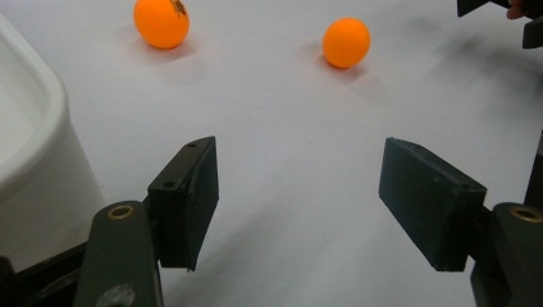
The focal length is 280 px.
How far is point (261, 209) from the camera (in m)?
0.155
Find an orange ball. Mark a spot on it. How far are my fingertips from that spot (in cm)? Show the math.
Where the fingertips would meet: pixel (296, 158), depth ~ 11.2 cm
Orange ball: pixel (347, 39), depth ~ 22.5 cm
Ahead = object depth - fingertip depth = 22.5 - 11.2 = 11.3 cm
Right of the fingertips ~ 5.2 cm
Down from the fingertips ~ -9.5 cm
Distance = sqrt(ahead**2 + right**2 + down**2) = sqrt(11.3**2 + 5.2**2 + (-9.5)**2) = 15.7 cm
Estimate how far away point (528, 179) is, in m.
0.208
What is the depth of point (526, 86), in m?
0.293
